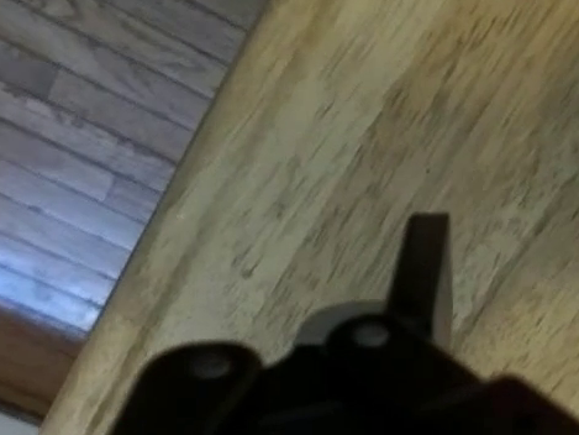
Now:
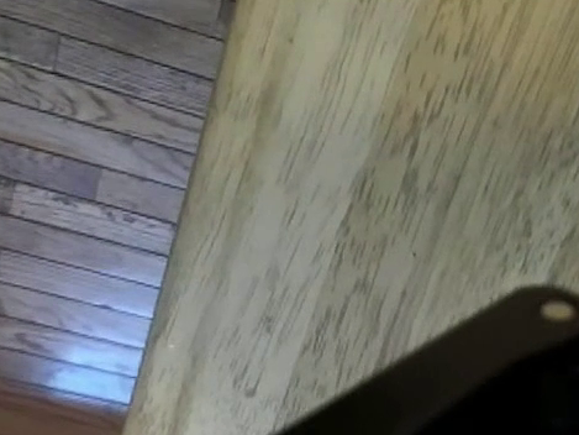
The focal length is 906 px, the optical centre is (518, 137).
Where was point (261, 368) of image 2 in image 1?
[262, 252]
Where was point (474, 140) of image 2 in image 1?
[507, 72]
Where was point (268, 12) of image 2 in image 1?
out of view
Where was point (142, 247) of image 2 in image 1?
[85, 155]
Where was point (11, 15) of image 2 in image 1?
out of view
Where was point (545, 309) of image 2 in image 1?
on the gripper
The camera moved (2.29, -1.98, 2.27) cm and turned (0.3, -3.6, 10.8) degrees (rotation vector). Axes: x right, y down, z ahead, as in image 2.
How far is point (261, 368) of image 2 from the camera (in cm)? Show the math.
In image 1: (262, 252)
Lens distortion: small
Corrected for the turn = (262, 252) rotated by (-0.3, 3.6, -10.8) degrees = (348, 295)
Disparity in x = 348 − 261 = 87 px
Pixels from centre = 348 − 518 = -170 px
Depth = (focal length × move right − pixels from centre × move ahead) ÷ disparity = (906 × 2.29 − (-170) × 2.27) ÷ 87 = (2074.74 − (-385.9)) ÷ 87 = 2460.64 ÷ 87 = 28.3 cm
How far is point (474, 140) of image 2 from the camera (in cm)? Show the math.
In image 1: (507, 72)
Lens distortion: small
Corrected for the turn = (507, 72) rotated by (-0.3, 3.6, -10.8) degrees = (552, 75)
Disparity in x = 552 − 474 = 78 px
Pixels from centre = 552 − 518 = 34 px
Depth = (focal length × move right − pixels from centre × move ahead) ÷ disparity = (906 × 2.29 − 34 × 2.27) ÷ 78 = (2074.74 − 77.18) ÷ 78 = 1997.56 ÷ 78 = 25.6 cm
